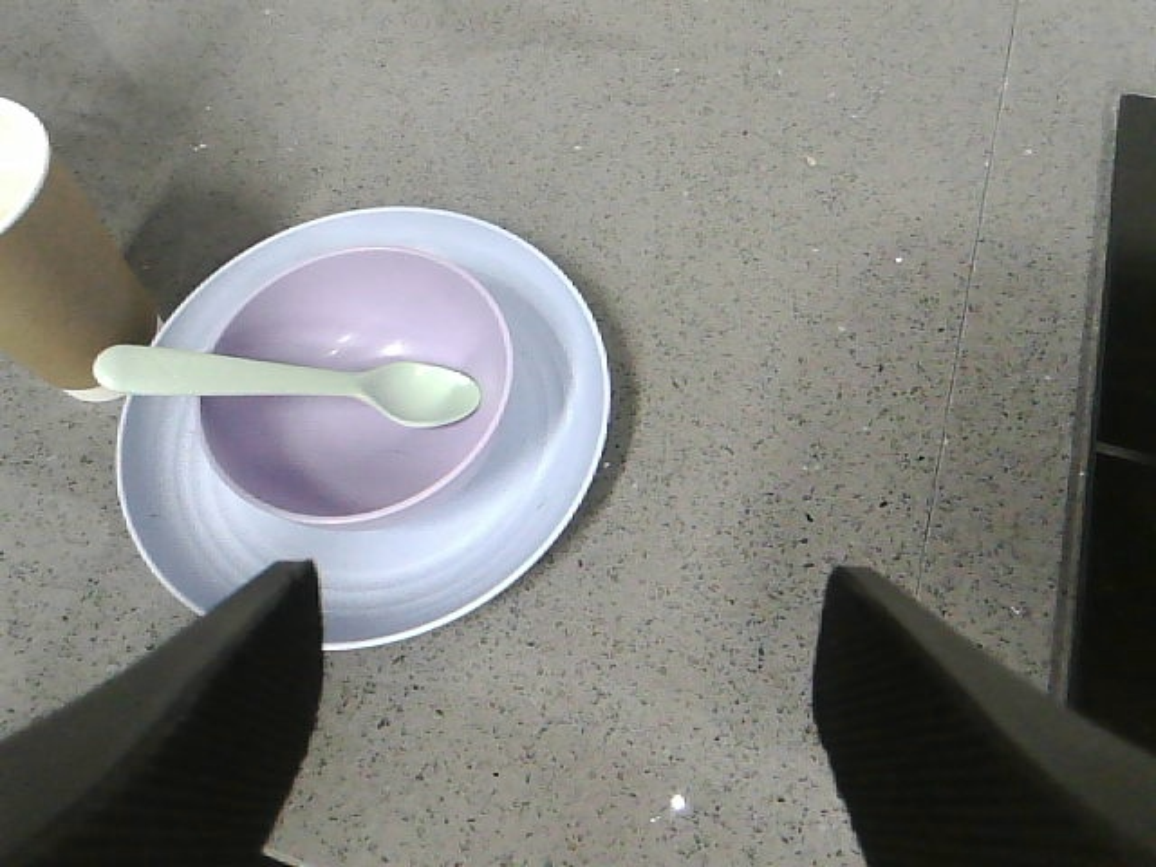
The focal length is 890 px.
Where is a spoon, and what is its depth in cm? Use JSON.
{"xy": [419, 396], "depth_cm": 40.9}
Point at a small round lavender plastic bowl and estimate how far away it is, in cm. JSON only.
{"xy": [322, 461], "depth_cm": 40.3}
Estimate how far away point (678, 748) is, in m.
0.348
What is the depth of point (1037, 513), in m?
0.381
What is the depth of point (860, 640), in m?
0.105
